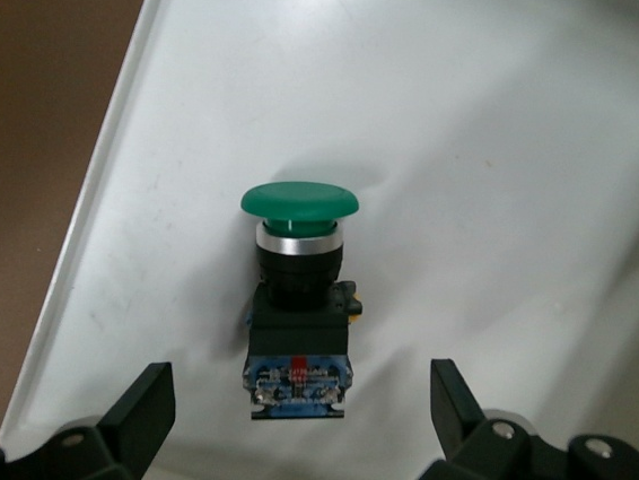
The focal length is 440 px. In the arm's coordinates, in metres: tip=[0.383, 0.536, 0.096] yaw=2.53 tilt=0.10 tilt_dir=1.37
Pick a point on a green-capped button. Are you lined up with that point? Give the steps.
Green-capped button: at (297, 208)
Going straight down, the gripper lands at: (302, 369)
Gap right in the image ≈ 0.001 m
Gap up in the image ≈ 0.065 m
Image right, in the arm's axes = (cos(yaw), sin(yaw)) = (cos(2.53), sin(2.53)) = (-0.819, 0.574)
Image up, in the arm's axes = (-sin(yaw), cos(yaw)) = (-0.574, -0.819)
Move = gap right × image right + gap up × image up = 0.001 × (-0.819, 0.574) + 0.065 × (-0.574, -0.819) = (-0.038, -0.053) m
Goal = tip + move = (0.383, 0.536) + (-0.038, -0.053) = (0.345, 0.483) m
Distance to move = √((-0.038)² + (-0.053)²) = 0.065 m
Lined up (within 0.02 m)? 0.065 ≥ 0.02, so no
